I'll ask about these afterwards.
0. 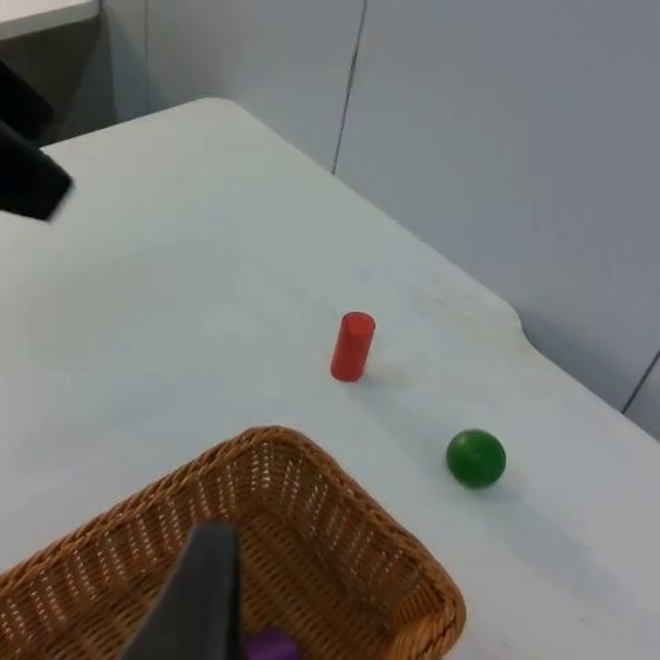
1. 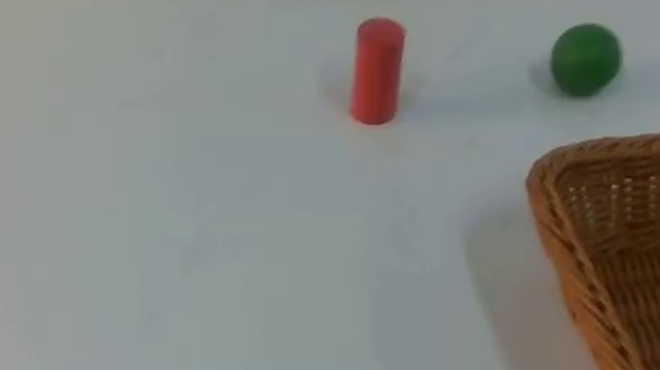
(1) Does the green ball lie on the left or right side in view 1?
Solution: right
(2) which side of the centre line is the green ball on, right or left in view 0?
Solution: right
